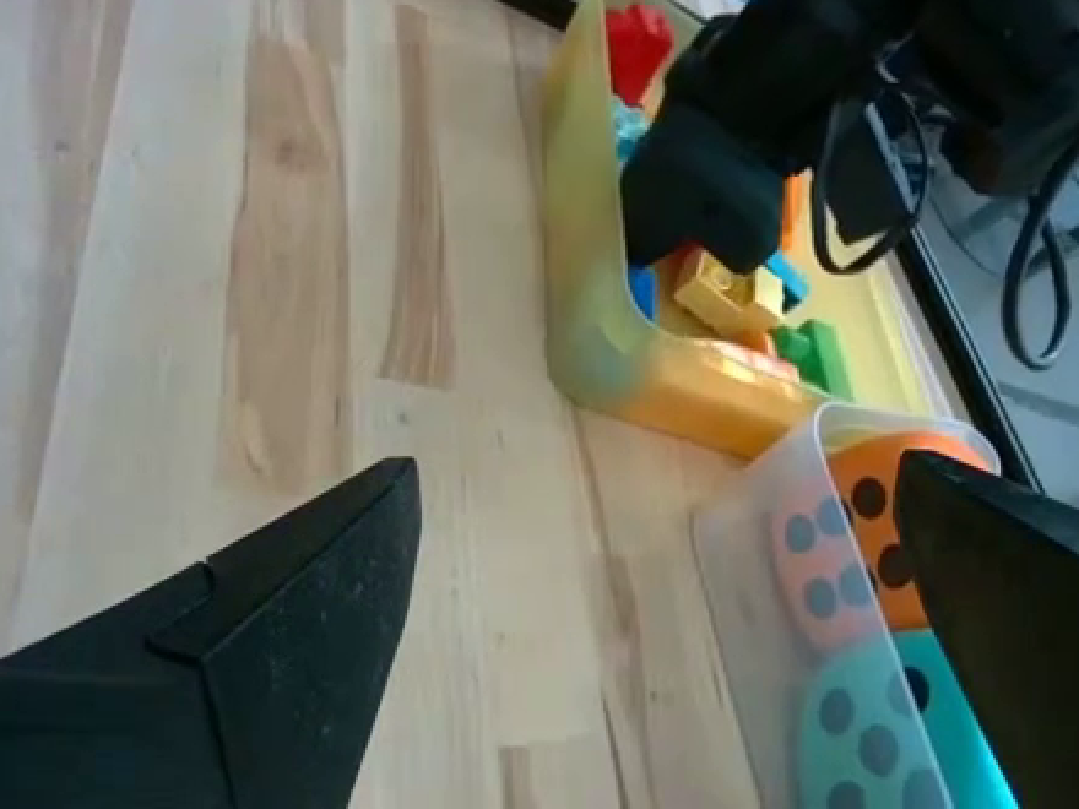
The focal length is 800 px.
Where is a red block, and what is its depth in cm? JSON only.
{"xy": [636, 25], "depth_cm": 42.9}
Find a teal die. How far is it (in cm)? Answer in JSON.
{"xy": [864, 756], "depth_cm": 27.1}
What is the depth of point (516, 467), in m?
0.311
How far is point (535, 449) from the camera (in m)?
0.321
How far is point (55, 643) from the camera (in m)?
0.060
